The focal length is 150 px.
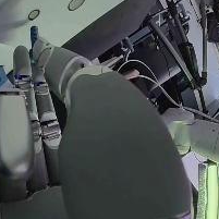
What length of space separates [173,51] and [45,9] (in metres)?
0.634

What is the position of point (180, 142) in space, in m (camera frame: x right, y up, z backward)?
(0.237, -0.087, -0.466)

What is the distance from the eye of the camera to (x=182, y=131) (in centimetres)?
45.8

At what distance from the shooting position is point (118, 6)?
0.258 meters

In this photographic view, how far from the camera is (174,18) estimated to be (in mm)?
640

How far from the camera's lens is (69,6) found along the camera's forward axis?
0.145m

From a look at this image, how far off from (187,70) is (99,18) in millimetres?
564

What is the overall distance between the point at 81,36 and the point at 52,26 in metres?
0.130

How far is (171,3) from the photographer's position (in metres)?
0.608

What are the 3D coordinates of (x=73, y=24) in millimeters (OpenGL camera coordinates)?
(-51, 102, -200)

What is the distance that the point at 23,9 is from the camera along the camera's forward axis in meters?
0.098

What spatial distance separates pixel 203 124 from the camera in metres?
0.443

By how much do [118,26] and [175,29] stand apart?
1.669 ft

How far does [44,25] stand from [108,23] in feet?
0.674

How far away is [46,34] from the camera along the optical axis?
0.541ft

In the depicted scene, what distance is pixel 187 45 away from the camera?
642mm

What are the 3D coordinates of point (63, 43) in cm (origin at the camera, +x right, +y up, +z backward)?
(-8.0, 9.7, -24.5)
